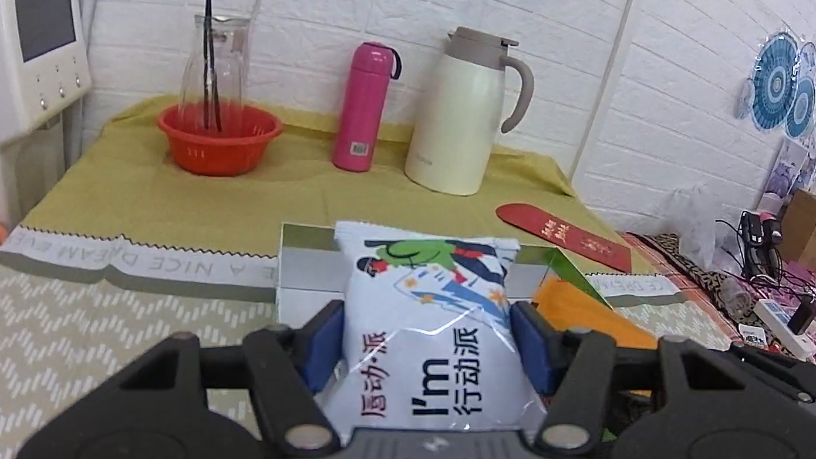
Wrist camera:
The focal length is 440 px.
> Toward the red bowl at pixel [205, 155]: must the white snack bag at pixel [430, 351] shift left or right in the frame?
left
> in this photo, which way does the pink bottle have to slide to end up at the red bowl at pixel [205, 155]: right or left?
left
> hey, quick one: if someone slid the white snack bag at pixel [430, 351] over to the red bowl at pixel [205, 155], would it be getting closer to the camera or farther from it?
farther
> Is the pink bottle too wide for the robot's fingers, which open to 3 cm? Reply YES or NO.
YES
> Does the white snack bag at pixel [430, 351] have to move farther from or closer to the camera to get to the pink bottle?
farther
> To put the red bowl at pixel [205, 155] at the pink bottle, which way in the frame must it move? Answer with up or down.
up
